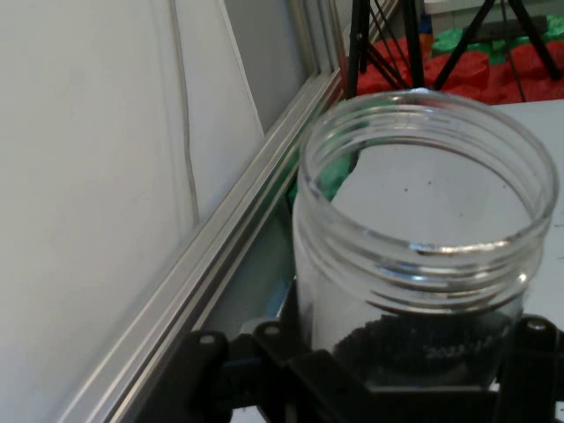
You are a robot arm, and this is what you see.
Prompt: Is the surface at 39,184 set back farther from the camera than the surface at 110,162?
Response: no

Prompt: How far does the surface at 143,250 lie from the point of view of this shot (metres)? No need to be exact.
Response: about 0.66 m

Prompt: Estimate the camera's range to the surface at 226,158. Measure in metres. No need to be exact.
Response: about 0.82 m

